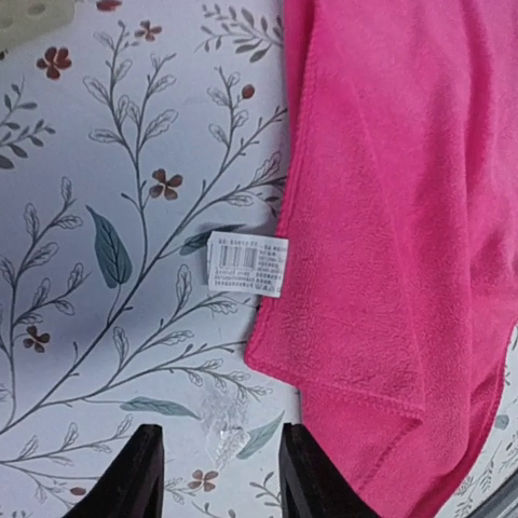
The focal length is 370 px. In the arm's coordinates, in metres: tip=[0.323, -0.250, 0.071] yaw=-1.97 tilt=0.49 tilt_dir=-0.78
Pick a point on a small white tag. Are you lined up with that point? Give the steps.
Small white tag: at (244, 263)
Where the gripper would land: (194, 374)
Offset right in the picture ≈ 0.021 m
Offset up in the picture ≈ 0.048 m
Picture right, in the arm's axes = (cos(yaw), sin(yaw)) = (cos(-1.97), sin(-1.97)) = (-0.389, -0.921)
Picture up, in the arm's axes = (-sin(yaw), cos(yaw)) = (0.921, -0.389)
Move = offset right * picture right + offset up * picture up = 0.021 * (-0.389, -0.921) + 0.048 * (0.921, -0.389) = (0.036, -0.038) m
New position = tip + move = (0.323, -0.250) + (0.036, -0.038) = (0.359, -0.288) m
Distance to move = sqrt(0.036^2 + (-0.038)^2) = 0.052 m
Lined up (within 0.02 m)? 0.052 >= 0.02, so no
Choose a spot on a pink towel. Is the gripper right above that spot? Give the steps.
Pink towel: at (426, 209)
Where the gripper would land: (194, 374)
Offset right in the picture ≈ 0.120 m
Offset up in the picture ≈ 0.076 m
Picture right, in the arm's axes = (cos(yaw), sin(yaw)) = (cos(-1.97), sin(-1.97)) = (-0.389, -0.921)
Picture up, in the arm's axes = (-sin(yaw), cos(yaw)) = (0.921, -0.389)
Move = offset right * picture right + offset up * picture up = 0.120 * (-0.389, -0.921) + 0.076 * (0.921, -0.389) = (0.023, -0.140) m
New position = tip + move = (0.323, -0.250) + (0.023, -0.140) = (0.346, -0.390) m
Distance to move = sqrt(0.023^2 + (-0.140)^2) = 0.142 m
Lined up (within 0.02 m)? 0.142 >= 0.02, so no
